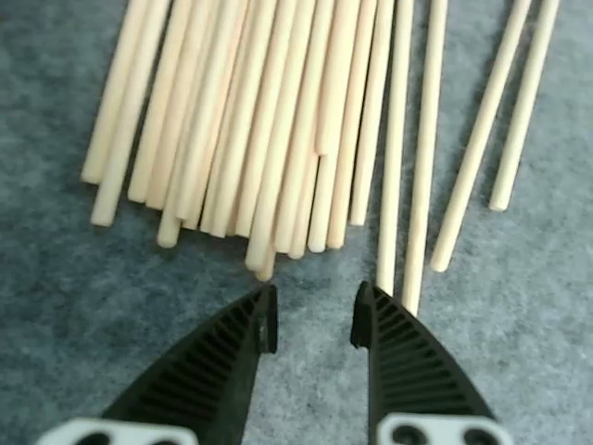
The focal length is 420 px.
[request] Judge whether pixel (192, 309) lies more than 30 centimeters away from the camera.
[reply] No
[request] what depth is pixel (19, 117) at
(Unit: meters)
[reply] 0.140 meters
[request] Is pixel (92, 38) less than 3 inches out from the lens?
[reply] No
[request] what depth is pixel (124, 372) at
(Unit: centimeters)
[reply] 13.4 centimeters
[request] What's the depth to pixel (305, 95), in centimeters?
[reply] 14.8 centimeters
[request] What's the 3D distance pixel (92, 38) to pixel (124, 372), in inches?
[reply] 4.6 inches
